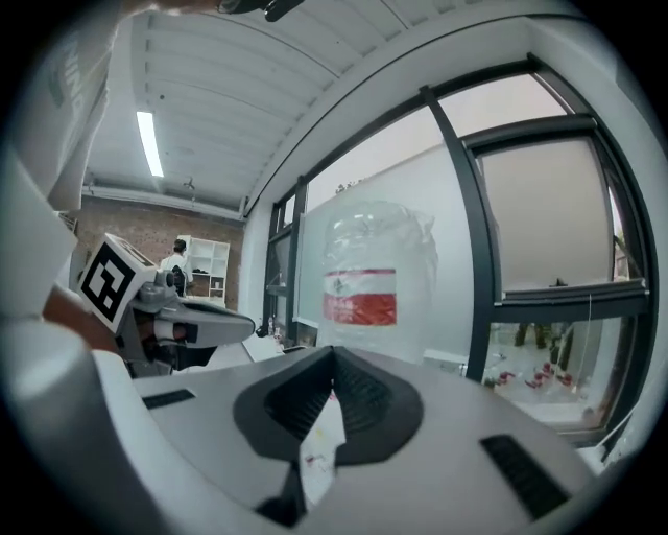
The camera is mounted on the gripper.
The surface at (446, 181) has a depth from the camera of 72 cm.
The surface at (391, 310) has a depth from the camera of 26 cm.
The surface at (373, 228) has a depth from the camera of 29 cm.
The surface at (438, 297) has a depth from the camera of 73 cm.
The surface at (299, 211) has a depth from the camera of 191 cm.
The surface at (240, 354) has a depth from the camera of 211 cm.
